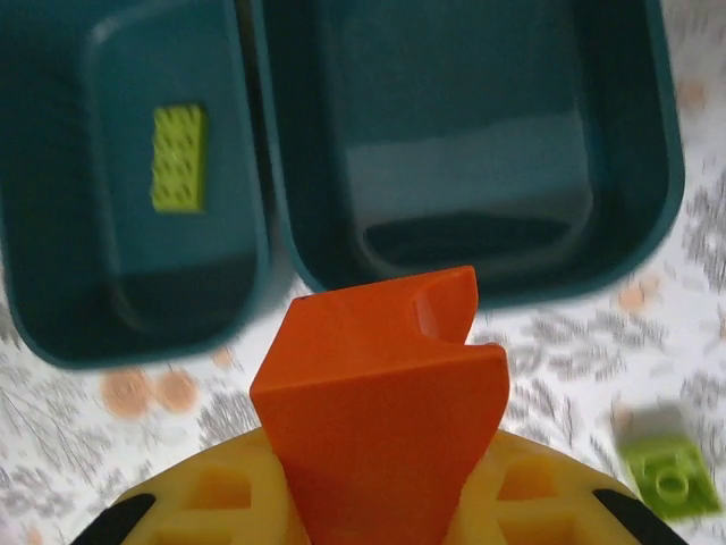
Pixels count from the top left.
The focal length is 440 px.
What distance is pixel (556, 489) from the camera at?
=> 6.2 cm
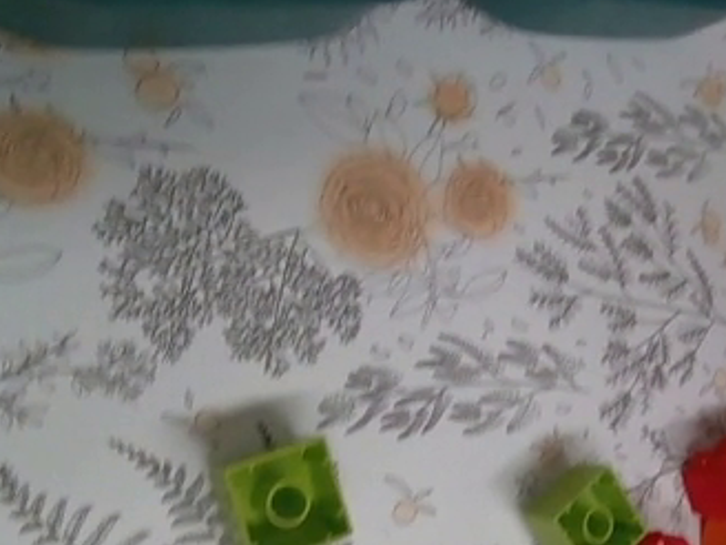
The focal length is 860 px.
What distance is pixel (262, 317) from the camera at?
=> 28.2 cm
